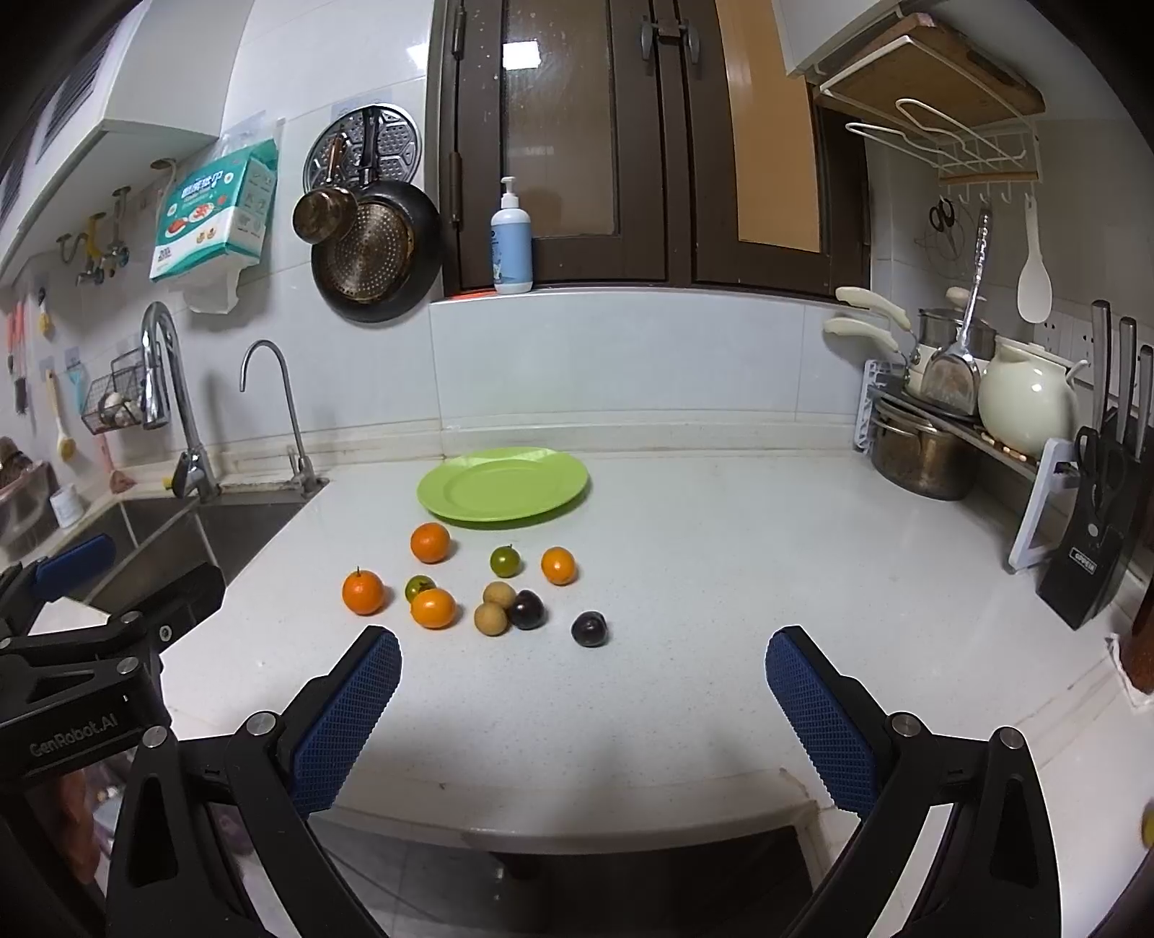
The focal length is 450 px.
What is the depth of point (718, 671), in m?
0.292
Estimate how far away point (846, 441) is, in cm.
68.3
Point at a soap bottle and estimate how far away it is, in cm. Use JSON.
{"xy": [513, 239], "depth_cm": 55.9}
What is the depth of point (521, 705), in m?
0.272
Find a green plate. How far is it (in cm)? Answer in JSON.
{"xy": [503, 484], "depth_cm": 58.0}
